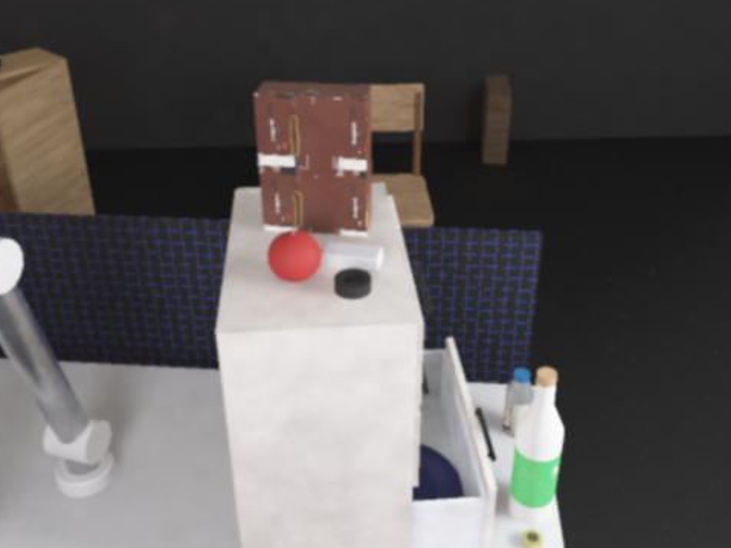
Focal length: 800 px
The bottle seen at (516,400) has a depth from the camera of 1.54m.
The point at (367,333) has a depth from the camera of 1.07m.
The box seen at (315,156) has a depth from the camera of 1.21m.
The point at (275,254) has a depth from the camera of 1.12m.
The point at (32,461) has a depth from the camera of 1.55m.
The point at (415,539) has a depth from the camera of 1.33m.
